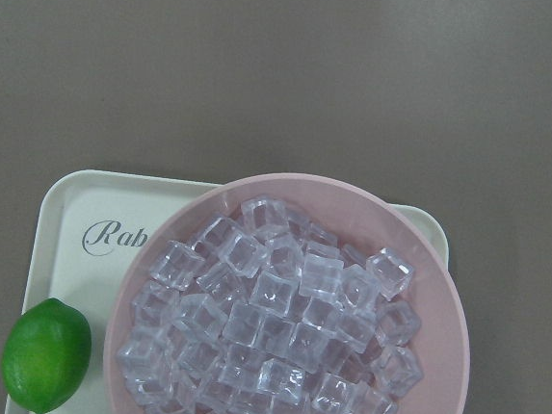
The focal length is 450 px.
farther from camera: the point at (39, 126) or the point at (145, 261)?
The point at (39, 126), it's more distant.
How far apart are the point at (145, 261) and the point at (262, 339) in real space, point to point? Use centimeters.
Best guess: 8.5 centimetres.
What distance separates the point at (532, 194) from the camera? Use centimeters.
Looks like 36.7 centimetres.
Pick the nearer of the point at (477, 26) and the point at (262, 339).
The point at (262, 339) is nearer.
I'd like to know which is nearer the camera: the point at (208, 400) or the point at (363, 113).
The point at (208, 400), I think.
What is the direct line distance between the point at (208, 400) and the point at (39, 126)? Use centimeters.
approx 24.0 centimetres
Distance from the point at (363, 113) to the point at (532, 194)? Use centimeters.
It comes to 15.3 centimetres.
